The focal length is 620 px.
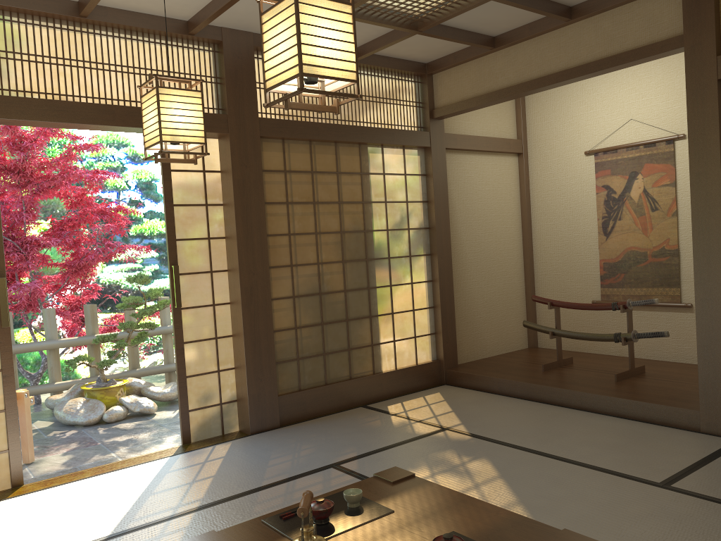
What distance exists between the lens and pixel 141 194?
10.4 meters

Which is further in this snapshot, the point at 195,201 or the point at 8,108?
the point at 195,201

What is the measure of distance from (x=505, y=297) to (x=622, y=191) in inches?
61.0

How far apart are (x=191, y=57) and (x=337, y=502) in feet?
11.1

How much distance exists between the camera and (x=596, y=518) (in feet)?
9.58

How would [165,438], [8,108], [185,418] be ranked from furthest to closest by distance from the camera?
1. [165,438]
2. [185,418]
3. [8,108]

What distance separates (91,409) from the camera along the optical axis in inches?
224

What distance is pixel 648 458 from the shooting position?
3644mm

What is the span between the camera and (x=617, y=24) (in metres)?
4.37

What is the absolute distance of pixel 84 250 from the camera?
755 cm

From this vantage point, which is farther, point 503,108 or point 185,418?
point 503,108

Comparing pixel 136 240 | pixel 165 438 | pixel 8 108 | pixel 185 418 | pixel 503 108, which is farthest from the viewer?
pixel 136 240

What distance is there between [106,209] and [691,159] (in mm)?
6231

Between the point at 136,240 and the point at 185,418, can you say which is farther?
the point at 136,240

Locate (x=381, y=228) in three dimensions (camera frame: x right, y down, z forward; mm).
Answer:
(184, -372, 5543)

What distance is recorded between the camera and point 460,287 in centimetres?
613

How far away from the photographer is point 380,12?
4.32 m

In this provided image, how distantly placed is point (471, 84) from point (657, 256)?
7.48ft

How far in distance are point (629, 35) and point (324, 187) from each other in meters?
2.50

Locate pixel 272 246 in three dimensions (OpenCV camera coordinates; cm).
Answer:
(-69, -18, 487)

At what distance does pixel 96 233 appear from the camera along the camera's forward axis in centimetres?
694

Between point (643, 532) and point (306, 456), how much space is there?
2069 mm

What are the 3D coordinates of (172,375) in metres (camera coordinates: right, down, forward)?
(-2.15, 1.19, 7.11)
